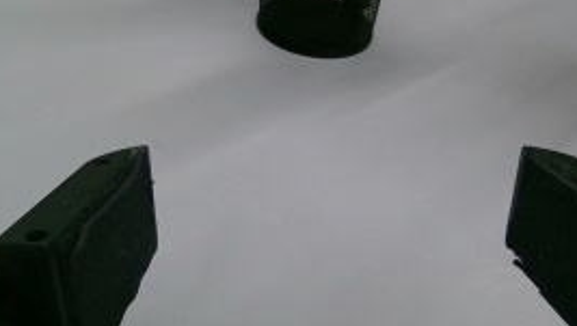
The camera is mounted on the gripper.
What is the depth value of the spot at pixel (9, 320)? -> Close to 6.9cm.
What is the depth value of the spot at pixel (467, 22)? -> Close to 37.9cm.
What is the depth value of the spot at pixel (227, 238)? -> Close to 19.5cm.
What is the depth value of the spot at pixel (163, 156)? -> Close to 22.6cm.
What is the depth value of the spot at pixel (273, 145)? -> Close to 24.0cm.
